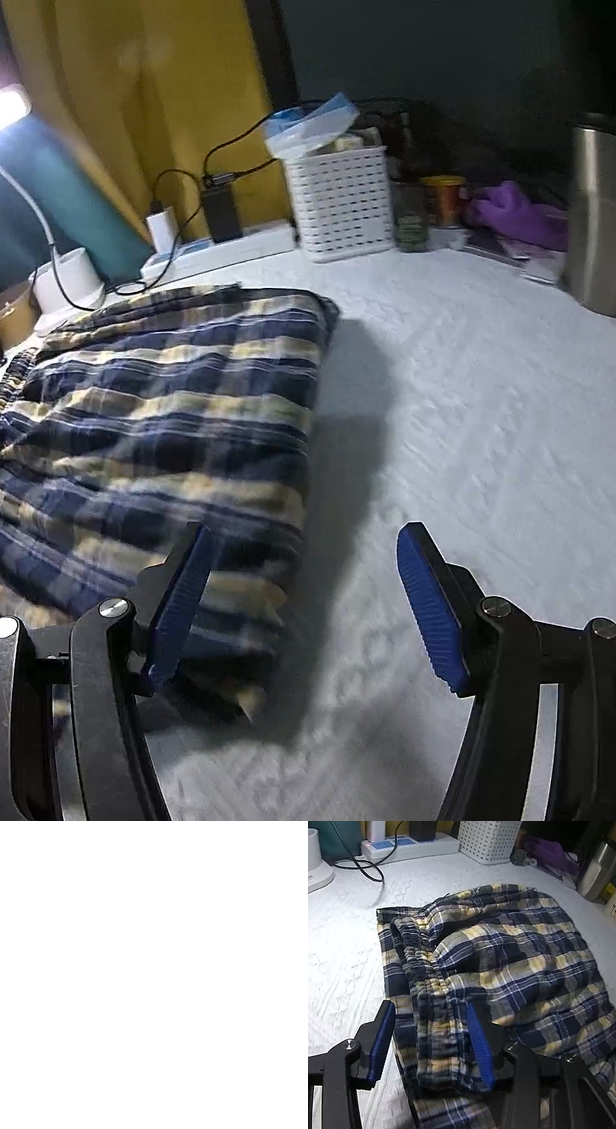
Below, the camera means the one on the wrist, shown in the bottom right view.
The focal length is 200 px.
### Please tell me the depth of the white slotted basket near (488, 833) as seen from the camera.
As far as I can tell, the white slotted basket near (488, 833) is 299 millimetres from the camera.

### the spot at (462, 899) vs the spot at (484, 871), which is further away
Depth comparison of the spot at (462, 899) and the spot at (484, 871): the farther is the spot at (484, 871).

### Which has the larger depth value, the spot at (415, 836) or the spot at (507, 952)?
Out of the spot at (415, 836) and the spot at (507, 952), the one further from the camera is the spot at (415, 836).

### Are the camera and the spot at (338, 948) more than 300 millimetres apart? (yes/no)
No

### does the camera sit more than 700 millimetres from the spot at (438, 887)
(yes/no)
No

### Would you say the spot at (488, 1111) lies more than 300 millimetres from where the camera is? (yes/no)
No

